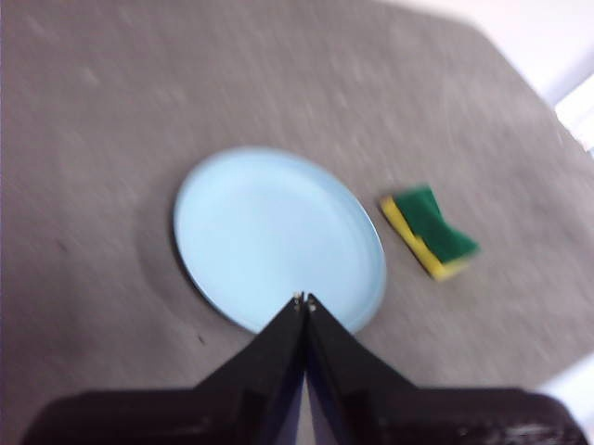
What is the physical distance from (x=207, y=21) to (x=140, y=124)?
9.25 inches

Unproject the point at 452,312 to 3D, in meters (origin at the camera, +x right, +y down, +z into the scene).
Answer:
(0.159, 0.097, 0.454)

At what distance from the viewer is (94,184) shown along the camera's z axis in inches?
13.84

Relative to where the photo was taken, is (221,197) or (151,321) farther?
(221,197)

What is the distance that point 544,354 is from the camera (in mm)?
484

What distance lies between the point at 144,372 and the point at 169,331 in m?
0.033

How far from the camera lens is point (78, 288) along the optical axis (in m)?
0.300

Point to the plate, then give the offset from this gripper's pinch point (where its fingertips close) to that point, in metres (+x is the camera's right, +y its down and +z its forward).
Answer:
(278, 235), offset (-0.024, -0.015, 0.269)

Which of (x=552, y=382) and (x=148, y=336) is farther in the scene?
(x=552, y=382)

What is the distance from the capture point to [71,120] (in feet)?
1.240

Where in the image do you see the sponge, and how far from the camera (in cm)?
(431, 232), 45.4 cm

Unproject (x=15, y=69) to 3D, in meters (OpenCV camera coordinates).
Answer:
(-0.263, -0.140, 0.384)

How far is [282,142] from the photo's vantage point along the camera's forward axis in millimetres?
489

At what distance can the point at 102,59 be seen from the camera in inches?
17.28

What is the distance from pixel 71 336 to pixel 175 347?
0.068 metres

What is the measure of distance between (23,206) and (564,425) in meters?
0.360

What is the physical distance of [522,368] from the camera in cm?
45.5

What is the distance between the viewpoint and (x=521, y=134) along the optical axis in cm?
80.6

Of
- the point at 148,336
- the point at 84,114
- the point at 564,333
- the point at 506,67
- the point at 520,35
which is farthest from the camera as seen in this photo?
the point at 520,35
